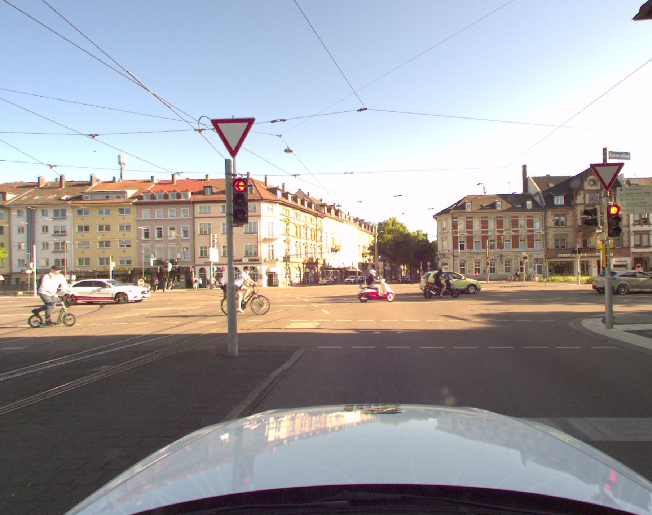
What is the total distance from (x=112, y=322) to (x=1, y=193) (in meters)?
73.6

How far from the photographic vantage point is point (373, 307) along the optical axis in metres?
14.5

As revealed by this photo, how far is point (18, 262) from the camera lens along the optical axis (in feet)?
216

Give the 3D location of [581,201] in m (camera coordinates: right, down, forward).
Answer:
(41.29, -9.04, 52.23)

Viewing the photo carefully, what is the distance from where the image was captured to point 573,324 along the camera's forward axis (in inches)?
349

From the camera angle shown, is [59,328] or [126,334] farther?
[59,328]

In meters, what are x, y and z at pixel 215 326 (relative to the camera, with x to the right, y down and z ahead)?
(-3.05, 1.93, 10.27)

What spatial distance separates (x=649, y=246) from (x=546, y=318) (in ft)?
201

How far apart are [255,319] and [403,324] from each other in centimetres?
476

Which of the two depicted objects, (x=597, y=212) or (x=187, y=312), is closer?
(x=597, y=212)

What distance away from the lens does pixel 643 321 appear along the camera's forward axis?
8.42m

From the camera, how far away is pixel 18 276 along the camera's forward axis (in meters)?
65.2

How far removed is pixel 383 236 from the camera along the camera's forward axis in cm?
6766

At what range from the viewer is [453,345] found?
6835 mm

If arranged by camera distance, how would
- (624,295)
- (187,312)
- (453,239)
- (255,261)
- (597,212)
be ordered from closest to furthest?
(597,212) < (187,312) < (624,295) < (453,239) < (255,261)

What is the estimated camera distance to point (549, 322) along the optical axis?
9301 mm

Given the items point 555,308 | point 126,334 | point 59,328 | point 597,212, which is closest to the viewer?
point 597,212

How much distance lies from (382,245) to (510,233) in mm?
23155

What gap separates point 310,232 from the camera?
7261 cm

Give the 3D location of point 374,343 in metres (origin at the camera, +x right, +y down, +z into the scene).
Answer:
(1.05, 1.80, 7.28)

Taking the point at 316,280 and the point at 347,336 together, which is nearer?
the point at 347,336

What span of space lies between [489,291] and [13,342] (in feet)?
74.4

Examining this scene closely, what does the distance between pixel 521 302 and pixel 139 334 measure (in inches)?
582
